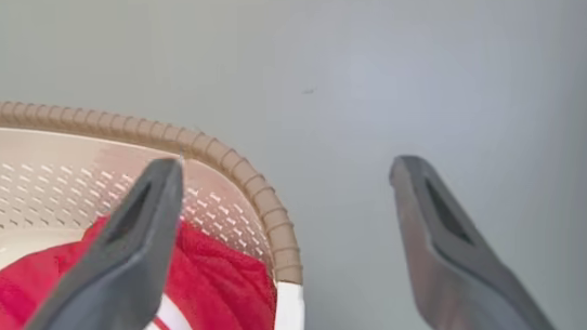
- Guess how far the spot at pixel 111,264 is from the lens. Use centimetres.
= 8.1
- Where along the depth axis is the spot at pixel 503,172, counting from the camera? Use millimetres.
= 383
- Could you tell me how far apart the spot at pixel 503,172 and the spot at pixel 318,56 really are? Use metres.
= 0.172
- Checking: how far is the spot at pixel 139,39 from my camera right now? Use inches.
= 19.4
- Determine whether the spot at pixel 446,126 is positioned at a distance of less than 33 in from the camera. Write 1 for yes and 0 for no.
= 1
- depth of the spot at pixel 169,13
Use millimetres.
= 497
